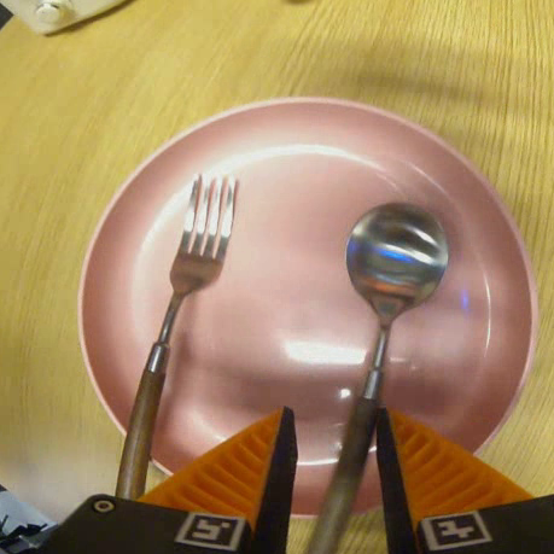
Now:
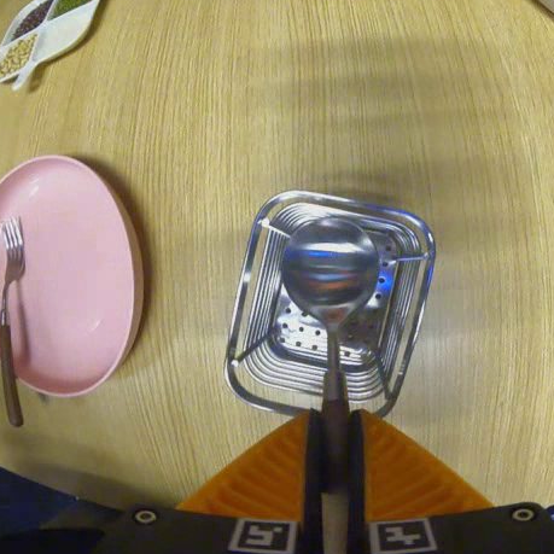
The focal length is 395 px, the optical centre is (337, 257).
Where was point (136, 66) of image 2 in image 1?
[498, 49]
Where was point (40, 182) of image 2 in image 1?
[321, 139]
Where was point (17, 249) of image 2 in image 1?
[214, 239]
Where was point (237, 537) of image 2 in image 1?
on the gripper
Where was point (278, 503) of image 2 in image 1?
on the gripper
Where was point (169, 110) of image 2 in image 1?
out of view
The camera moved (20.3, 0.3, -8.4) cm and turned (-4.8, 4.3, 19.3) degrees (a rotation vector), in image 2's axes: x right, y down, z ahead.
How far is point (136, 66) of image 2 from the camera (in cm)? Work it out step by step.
Same point in image 1: (498, 49)
Lens distortion: too large to triangulate
Depth ~ 27.5 cm
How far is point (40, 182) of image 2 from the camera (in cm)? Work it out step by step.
Same point in image 1: (321, 139)
Lens distortion: too large to triangulate
Depth ~ 25.7 cm
